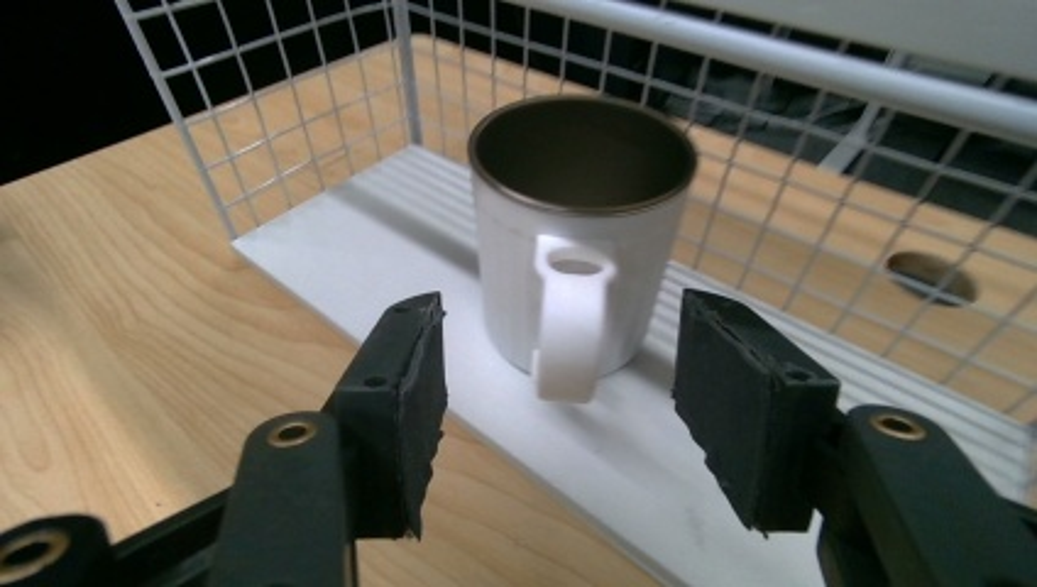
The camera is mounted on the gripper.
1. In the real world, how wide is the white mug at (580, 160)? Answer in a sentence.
I'd put it at 0.071 meters.
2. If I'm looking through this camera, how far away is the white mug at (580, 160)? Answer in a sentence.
The camera is 0.253 meters from the white mug at (580, 160).
